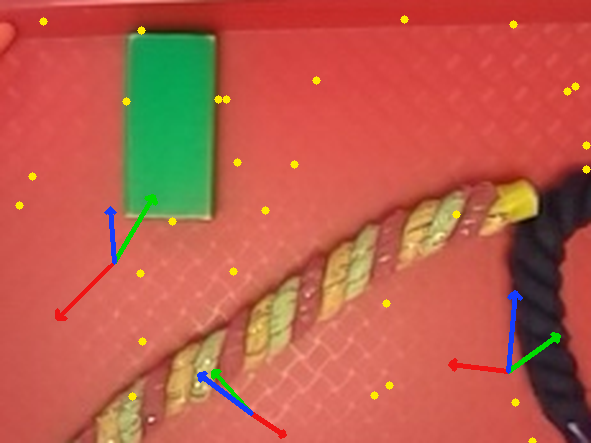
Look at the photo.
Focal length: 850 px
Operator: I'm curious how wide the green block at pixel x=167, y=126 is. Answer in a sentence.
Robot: The green block at pixel x=167, y=126 measures 3.0 cm across.
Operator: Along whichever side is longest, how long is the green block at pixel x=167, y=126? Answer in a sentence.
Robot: In real life, the green block at pixel x=167, y=126 is about 6.2 cm long.
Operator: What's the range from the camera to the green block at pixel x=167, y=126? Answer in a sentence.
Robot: The estimated depth of the green block at pixel x=167, y=126 from the camera is 27.9 cm.
